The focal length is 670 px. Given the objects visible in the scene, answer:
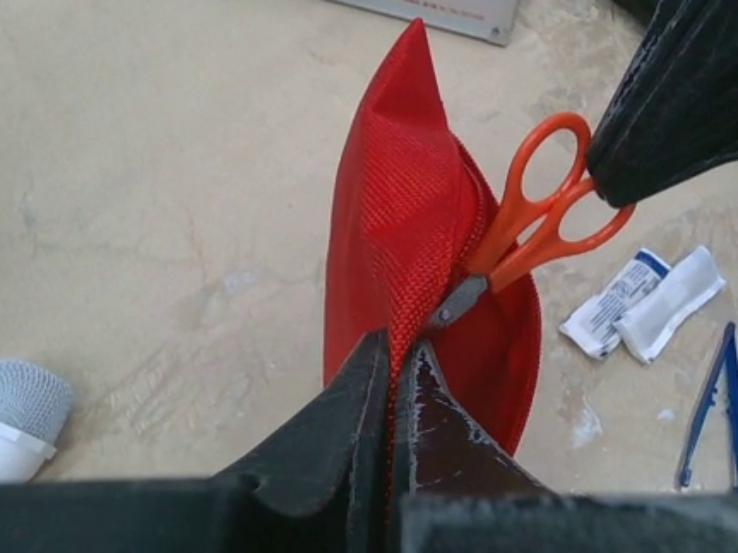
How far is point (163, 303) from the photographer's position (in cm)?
38.7

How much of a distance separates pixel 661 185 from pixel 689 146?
14 mm

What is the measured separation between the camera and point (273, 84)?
475mm

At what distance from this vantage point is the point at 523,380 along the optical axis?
0.617ft

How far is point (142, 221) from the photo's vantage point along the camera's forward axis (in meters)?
0.414

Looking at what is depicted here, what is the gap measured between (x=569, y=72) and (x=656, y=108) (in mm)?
386

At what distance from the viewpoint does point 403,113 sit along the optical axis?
0.179 meters

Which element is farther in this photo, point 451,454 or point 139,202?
point 139,202

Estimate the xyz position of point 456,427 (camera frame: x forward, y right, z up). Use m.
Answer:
(0.095, 0.012, -0.021)

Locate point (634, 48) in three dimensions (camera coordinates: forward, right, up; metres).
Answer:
(0.508, 0.212, 0.182)

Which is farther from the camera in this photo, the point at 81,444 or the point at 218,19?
the point at 218,19

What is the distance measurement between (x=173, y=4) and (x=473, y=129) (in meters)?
0.252

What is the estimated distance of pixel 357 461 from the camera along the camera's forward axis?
84 millimetres

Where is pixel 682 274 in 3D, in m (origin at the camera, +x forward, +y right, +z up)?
(0.385, 0.188, 0.001)

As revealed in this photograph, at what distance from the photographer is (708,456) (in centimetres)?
34.7

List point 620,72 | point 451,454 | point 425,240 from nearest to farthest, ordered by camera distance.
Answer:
point 451,454, point 425,240, point 620,72

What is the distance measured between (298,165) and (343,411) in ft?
1.157

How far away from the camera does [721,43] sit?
0.396ft

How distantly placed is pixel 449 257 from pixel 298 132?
337mm

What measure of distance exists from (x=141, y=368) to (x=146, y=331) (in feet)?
0.072

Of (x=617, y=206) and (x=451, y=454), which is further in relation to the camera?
(x=617, y=206)

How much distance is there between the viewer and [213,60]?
0.485 m

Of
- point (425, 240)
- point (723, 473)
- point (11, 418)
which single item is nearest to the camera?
point (425, 240)
